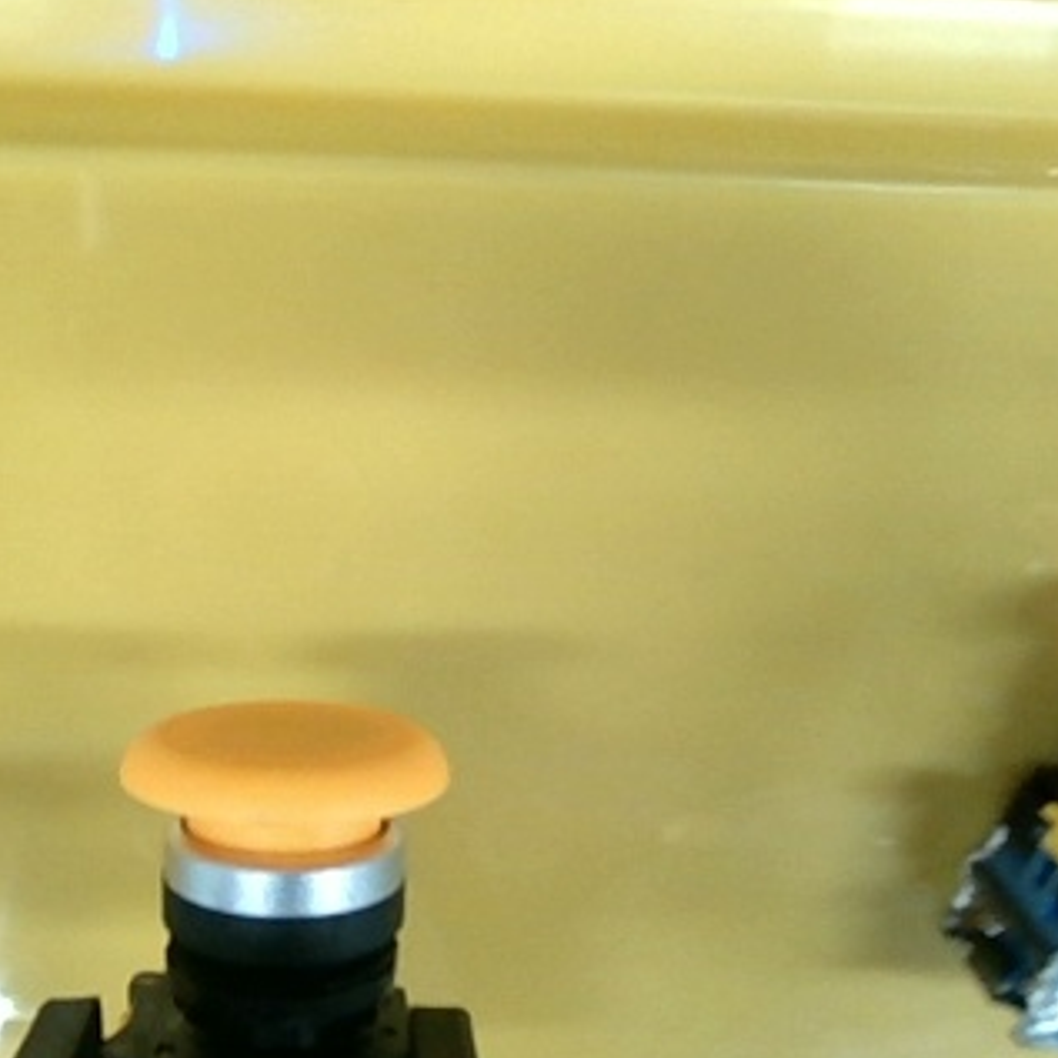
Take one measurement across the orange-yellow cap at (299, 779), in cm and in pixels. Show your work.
True size ≈ 3.8 cm
Opposite edges: (121, 779), (445, 779)
Apparent size = 445 − 121 = 324 px
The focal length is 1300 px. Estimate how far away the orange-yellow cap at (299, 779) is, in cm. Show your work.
Distance = focal length × true size / apparent size = 1300 × 3.8 / 324 = 15.2 cm
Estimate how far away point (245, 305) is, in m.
0.182
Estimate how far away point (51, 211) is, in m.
0.175
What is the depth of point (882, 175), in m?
0.180
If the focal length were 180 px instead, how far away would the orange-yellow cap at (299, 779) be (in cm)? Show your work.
Distance = focal length × true size / apparent size = 180 × 3.8 / 324 = 2.1 cm
